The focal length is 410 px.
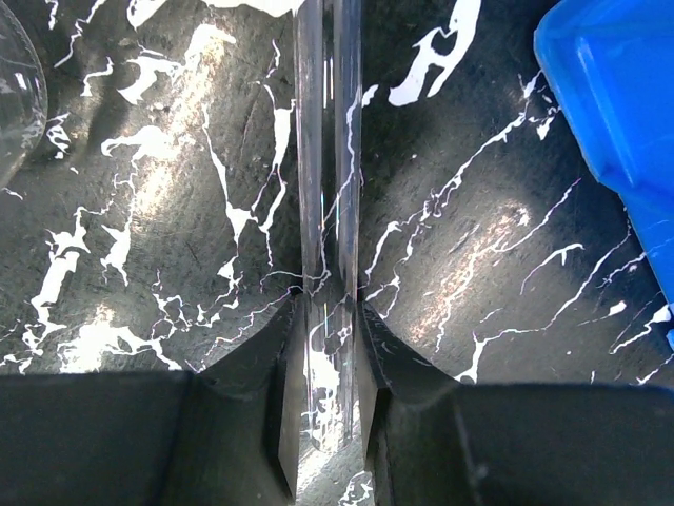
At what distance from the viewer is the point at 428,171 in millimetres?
132

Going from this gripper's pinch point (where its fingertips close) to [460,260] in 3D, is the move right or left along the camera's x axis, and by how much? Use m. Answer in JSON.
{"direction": "right", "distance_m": 0.046}

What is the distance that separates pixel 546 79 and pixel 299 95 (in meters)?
0.07

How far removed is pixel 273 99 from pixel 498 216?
83mm

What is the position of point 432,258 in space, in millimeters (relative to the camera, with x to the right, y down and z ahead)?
(33, 1, 147)

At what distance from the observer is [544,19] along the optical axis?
0.358 ft

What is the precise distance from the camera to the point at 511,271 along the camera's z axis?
0.15 meters

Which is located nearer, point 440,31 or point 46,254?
point 440,31

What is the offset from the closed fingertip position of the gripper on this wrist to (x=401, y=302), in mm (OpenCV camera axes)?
(26, -2, 5)

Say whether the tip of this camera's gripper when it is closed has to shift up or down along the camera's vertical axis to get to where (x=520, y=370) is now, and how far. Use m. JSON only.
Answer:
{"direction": "down", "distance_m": 0.029}

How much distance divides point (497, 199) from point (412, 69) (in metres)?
0.05

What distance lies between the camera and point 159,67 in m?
0.11

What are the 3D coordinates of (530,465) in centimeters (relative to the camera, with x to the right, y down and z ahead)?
(1.4, 1.6, 3.0)

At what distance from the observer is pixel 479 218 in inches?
5.54

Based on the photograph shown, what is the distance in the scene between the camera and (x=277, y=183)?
0.429 feet

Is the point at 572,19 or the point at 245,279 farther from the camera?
the point at 245,279

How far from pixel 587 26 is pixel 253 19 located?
0.276 feet

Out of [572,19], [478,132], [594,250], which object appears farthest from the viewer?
[594,250]

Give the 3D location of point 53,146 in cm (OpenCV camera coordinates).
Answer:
(-8.5, -3.3, 12.1)

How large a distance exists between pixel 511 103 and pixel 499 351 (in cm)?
9.7

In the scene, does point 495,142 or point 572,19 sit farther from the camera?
point 495,142

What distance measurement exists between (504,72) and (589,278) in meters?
0.09

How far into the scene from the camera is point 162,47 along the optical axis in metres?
0.11

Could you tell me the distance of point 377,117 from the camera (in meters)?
0.12

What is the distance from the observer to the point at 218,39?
0.11m

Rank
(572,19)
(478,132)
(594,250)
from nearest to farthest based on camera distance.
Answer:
(572,19)
(478,132)
(594,250)

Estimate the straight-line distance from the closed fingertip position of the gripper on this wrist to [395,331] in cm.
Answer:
2.8
